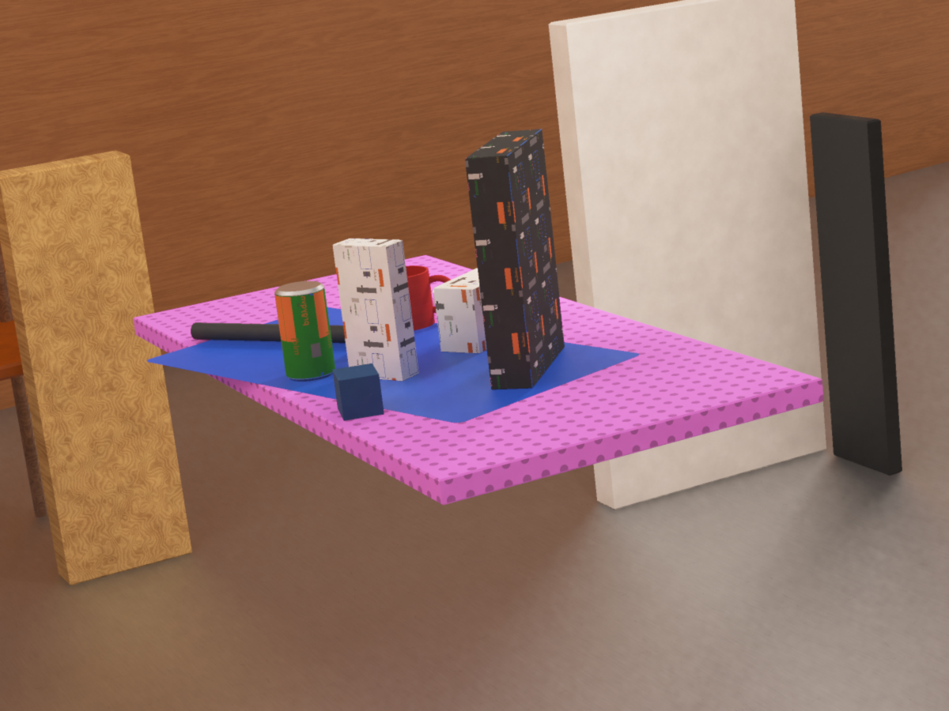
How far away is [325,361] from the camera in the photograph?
2658mm

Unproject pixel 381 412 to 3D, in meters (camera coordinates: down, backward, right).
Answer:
(0.070, -2.466, -0.113)

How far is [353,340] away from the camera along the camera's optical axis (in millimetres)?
2634

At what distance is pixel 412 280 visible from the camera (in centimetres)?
284.6

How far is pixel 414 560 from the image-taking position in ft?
13.317

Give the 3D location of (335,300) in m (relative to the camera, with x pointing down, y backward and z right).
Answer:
(-0.084, -3.105, -0.213)

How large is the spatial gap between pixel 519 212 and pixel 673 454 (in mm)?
1853

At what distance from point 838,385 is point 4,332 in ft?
5.913

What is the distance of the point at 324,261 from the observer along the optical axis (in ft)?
19.950

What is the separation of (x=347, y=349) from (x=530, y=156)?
0.353 metres

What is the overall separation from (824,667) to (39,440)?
1675mm

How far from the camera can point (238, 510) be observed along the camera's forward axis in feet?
14.730

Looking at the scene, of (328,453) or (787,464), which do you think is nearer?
(787,464)

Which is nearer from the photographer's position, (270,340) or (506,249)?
(506,249)

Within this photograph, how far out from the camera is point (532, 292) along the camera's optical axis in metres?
2.522

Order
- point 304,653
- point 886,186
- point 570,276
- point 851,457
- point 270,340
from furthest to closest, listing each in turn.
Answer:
point 886,186 → point 570,276 → point 851,457 → point 304,653 → point 270,340

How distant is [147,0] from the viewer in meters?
5.634
